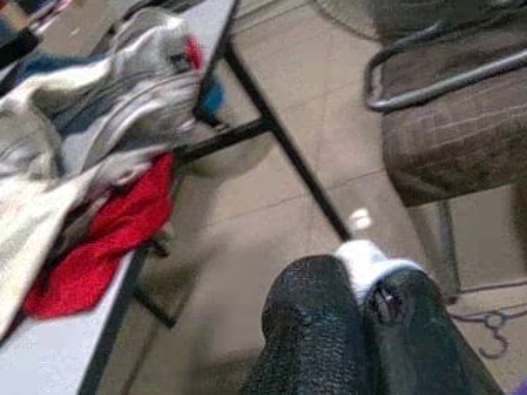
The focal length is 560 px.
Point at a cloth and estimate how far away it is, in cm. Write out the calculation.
Location: (72, 286)
Edge pixels: (41, 319), (171, 176)
Size in the image = √((171 − 41)² + (319 − 176)²) = 193 px
Physical size ≈ 17.4 cm
Depth = focal length × physical size / size in the image = 560 × 17.4 / 193 = 50.5 cm
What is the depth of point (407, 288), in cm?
7.7
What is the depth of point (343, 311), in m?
0.074
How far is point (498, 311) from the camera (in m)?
1.103
